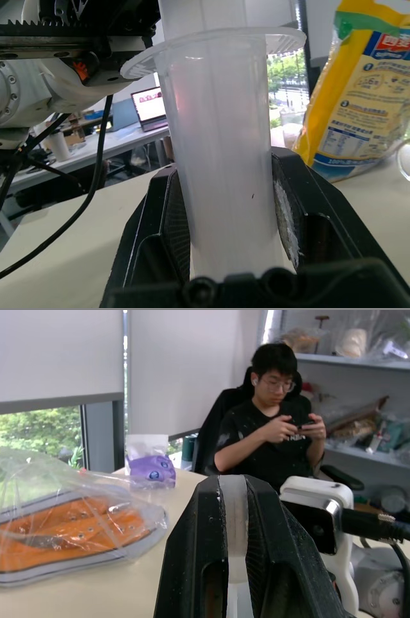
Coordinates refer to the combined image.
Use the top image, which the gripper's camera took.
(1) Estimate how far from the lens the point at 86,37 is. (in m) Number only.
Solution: 0.112
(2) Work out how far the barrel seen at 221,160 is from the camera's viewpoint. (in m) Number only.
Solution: 0.074
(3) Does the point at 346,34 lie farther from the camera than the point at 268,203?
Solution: yep
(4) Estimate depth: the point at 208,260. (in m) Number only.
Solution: 0.085
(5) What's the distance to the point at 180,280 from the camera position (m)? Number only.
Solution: 0.067
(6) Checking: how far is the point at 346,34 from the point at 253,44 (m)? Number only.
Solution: 0.295
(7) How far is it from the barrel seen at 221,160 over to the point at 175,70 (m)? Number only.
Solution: 0.029
